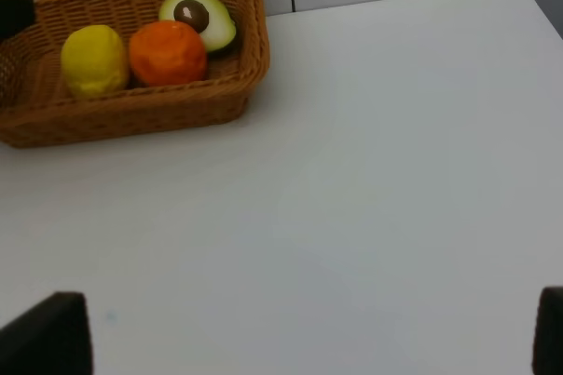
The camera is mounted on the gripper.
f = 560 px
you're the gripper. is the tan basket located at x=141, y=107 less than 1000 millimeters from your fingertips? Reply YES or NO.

YES.

